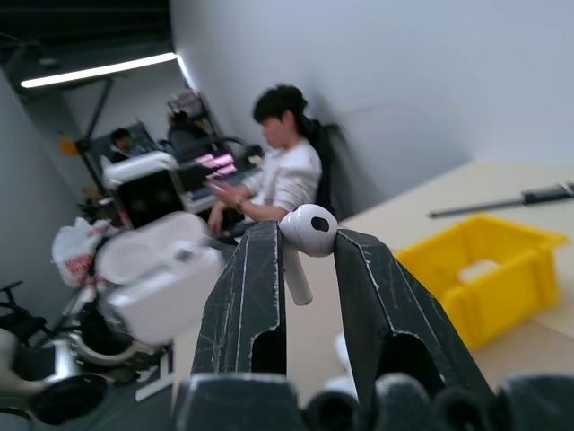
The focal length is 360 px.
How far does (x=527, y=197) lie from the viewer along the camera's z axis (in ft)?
1.839

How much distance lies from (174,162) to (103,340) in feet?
0.679

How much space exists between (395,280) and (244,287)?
0.029 metres

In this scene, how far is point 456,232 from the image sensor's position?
42.6 centimetres

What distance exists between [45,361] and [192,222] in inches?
9.51

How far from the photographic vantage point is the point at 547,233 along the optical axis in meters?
0.356

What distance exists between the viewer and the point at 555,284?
347 millimetres

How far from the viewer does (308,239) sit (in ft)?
0.319

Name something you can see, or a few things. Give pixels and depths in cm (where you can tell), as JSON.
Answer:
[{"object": "seated person", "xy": [282, 175]}, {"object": "earbuds", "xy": [305, 236], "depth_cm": 9.7}]

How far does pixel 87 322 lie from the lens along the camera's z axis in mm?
330

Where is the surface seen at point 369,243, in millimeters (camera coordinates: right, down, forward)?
(20, 7, 81)

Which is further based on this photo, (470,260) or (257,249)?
(470,260)

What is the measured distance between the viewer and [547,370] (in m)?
0.298

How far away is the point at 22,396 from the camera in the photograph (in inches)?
12.55

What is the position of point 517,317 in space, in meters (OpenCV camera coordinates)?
(0.228, 0.100, 0.341)

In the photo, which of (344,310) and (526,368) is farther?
(526,368)

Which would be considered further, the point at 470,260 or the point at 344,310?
the point at 470,260
